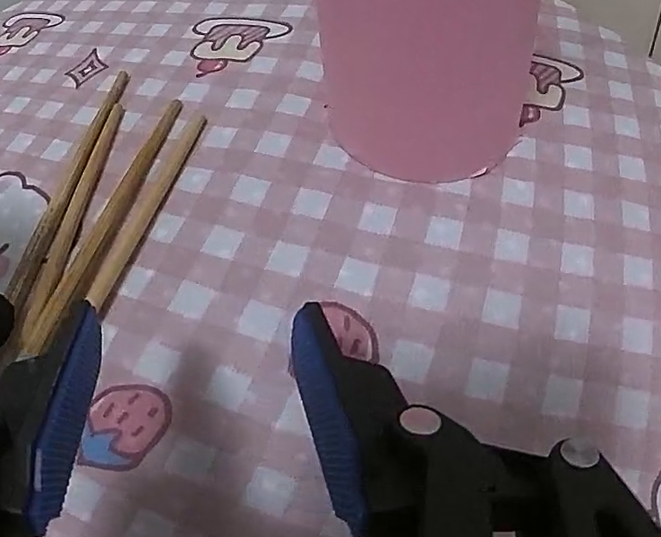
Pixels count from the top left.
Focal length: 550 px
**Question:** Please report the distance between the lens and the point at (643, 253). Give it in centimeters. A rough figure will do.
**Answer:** Roughly 17 cm.

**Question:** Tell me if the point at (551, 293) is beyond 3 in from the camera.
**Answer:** yes

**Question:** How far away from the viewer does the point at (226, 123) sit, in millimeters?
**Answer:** Depth: 218 mm.

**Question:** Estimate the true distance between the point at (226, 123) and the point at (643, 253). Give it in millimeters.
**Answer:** I get 169 mm.

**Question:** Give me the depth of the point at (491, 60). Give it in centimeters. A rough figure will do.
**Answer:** It's about 15 cm away.

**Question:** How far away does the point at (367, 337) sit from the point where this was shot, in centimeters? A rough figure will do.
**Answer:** Looks like 16 cm.

